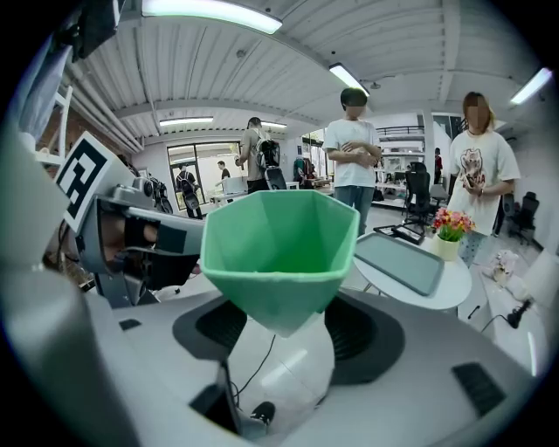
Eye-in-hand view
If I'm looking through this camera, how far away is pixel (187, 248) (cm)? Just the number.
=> 9.7
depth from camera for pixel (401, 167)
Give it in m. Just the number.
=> 2.336
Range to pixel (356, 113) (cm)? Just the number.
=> 80.2
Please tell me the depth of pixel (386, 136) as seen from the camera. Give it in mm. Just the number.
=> 2428
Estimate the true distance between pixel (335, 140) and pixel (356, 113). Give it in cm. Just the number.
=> 30.5
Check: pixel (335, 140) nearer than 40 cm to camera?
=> no
